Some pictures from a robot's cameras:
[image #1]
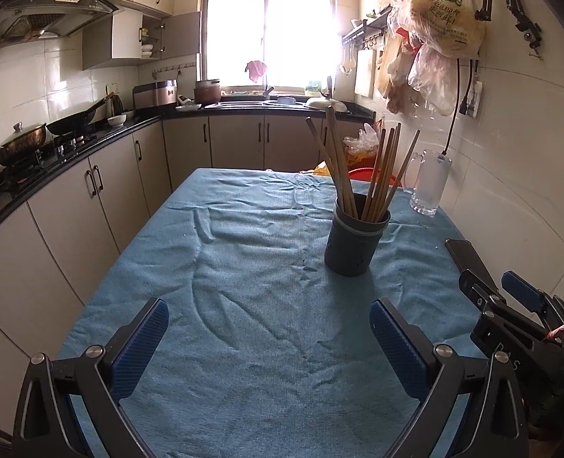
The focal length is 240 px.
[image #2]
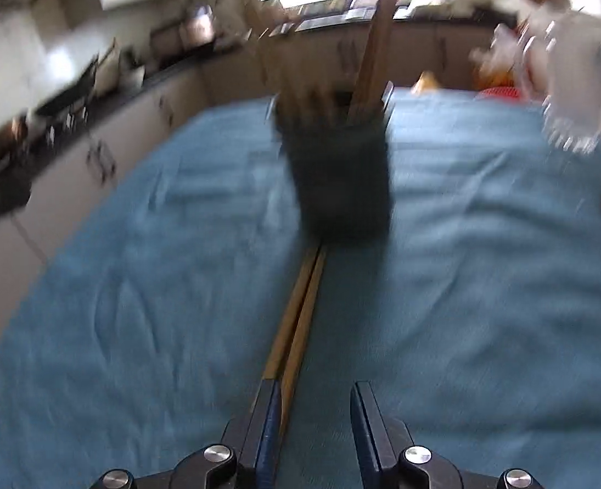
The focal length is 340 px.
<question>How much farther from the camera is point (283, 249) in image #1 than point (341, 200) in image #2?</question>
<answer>16.6 cm</answer>
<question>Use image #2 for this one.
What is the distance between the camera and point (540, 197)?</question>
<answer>24.7 cm</answer>
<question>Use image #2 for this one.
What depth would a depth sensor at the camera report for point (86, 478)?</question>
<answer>14.7 cm</answer>
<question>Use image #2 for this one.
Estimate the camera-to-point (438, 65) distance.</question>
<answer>118.2 cm</answer>
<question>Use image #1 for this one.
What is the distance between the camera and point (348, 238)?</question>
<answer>31.5 cm</answer>
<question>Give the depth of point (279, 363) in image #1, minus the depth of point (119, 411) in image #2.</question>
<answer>4.9 cm</answer>
